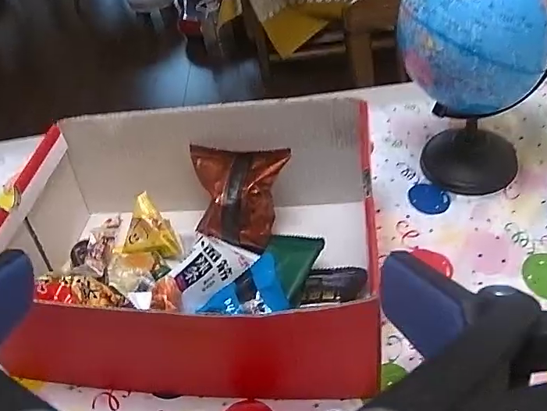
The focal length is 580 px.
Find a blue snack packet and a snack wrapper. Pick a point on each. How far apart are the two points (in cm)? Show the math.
Blue snack packet: at (258, 292), depth ≈ 38.3 cm
Snack wrapper: at (236, 183), depth ≈ 48.0 cm
Offset across the image ≈ 6.6 cm
Depth offset = 48.0 - 38.3 = 9.7 cm
Straight-line distance = sqrt(offset across the image^2 + depth offset^2) = sqrt(6.6^2 + 9.7^2) = 11.7 cm
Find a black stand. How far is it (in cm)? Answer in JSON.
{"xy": [470, 162], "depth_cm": 51.3}
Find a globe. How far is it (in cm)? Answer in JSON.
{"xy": [479, 17], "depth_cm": 40.3}
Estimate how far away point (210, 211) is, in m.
0.497
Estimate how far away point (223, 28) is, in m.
2.512
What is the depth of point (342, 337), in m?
0.307
